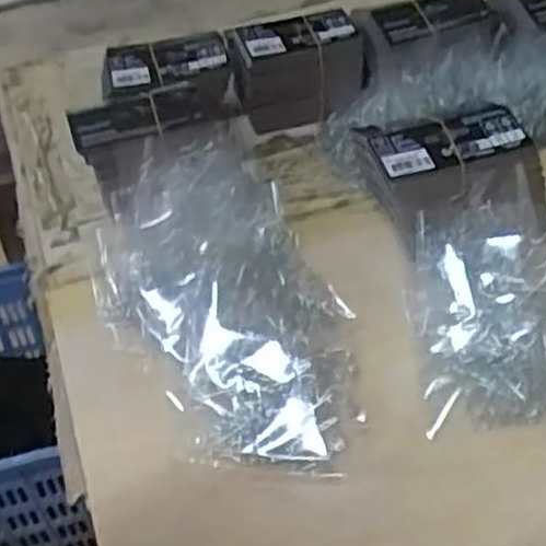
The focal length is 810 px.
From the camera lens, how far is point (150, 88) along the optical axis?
0.64m

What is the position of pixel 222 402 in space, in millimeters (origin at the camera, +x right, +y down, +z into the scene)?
(-27, 70, 442)

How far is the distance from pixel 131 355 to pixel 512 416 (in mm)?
219

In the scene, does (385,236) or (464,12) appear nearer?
(385,236)

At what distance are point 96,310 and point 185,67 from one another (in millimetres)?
223

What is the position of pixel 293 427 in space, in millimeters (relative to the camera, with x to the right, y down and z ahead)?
(11, 80, 425)

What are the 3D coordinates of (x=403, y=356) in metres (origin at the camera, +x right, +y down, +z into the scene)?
(0.074, 0.047, 0.465)

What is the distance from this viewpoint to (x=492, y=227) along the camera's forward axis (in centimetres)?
49.7

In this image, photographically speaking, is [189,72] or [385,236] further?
[189,72]

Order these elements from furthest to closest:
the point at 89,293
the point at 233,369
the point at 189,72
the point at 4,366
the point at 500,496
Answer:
the point at 4,366 → the point at 189,72 → the point at 89,293 → the point at 233,369 → the point at 500,496

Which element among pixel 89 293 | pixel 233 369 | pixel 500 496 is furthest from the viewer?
pixel 89 293

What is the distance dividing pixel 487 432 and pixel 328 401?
8.3cm

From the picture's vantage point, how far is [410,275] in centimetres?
49.8

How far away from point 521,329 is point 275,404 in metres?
0.14

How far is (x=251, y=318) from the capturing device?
0.47 m

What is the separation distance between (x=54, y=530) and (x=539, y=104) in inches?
32.84

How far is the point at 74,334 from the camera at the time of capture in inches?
20.46

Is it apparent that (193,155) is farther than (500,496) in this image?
Yes

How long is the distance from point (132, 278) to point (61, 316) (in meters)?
0.07

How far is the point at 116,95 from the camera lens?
63.8 centimetres

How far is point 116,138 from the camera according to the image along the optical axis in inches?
22.38

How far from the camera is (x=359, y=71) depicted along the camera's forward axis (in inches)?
26.04

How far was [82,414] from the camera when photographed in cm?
46.8
